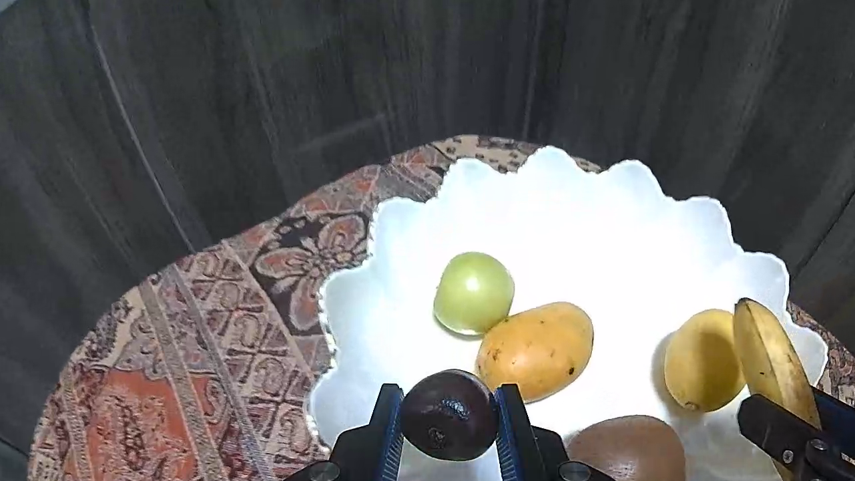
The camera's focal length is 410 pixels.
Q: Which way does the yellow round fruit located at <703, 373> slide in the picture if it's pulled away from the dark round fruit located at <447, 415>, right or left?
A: right
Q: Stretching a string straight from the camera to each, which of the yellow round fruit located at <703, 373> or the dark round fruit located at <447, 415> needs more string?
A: the yellow round fruit
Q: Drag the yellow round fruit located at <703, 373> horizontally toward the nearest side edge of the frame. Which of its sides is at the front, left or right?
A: right
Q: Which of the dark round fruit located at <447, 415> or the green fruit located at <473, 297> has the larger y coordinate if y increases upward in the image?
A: the green fruit
